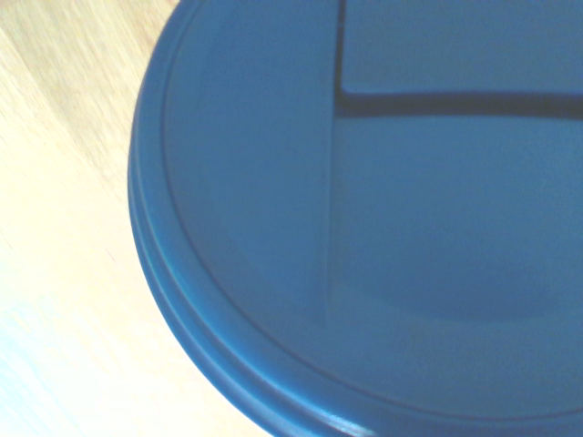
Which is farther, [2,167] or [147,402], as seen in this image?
[147,402]

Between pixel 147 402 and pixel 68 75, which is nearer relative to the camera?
pixel 68 75

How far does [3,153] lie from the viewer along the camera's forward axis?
31.1 centimetres

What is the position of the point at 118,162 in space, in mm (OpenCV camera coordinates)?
(-102, -30, 324)

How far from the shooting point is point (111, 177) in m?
0.327

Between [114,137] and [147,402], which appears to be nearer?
[114,137]

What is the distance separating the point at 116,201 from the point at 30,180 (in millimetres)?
48

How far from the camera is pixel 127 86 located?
0.994 ft

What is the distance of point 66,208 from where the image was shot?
33.3 centimetres

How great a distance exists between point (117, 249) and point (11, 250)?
0.206 ft

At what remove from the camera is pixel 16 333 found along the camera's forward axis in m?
0.376

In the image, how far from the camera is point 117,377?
409 millimetres

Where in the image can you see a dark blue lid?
(383, 228)

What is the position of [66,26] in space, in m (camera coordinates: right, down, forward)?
(-0.114, -0.095, 0.283)

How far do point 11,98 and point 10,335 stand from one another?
0.169m

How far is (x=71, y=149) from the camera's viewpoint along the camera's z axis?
0.315m

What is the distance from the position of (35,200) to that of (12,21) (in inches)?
4.04

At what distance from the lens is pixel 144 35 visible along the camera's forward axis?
0.952 ft
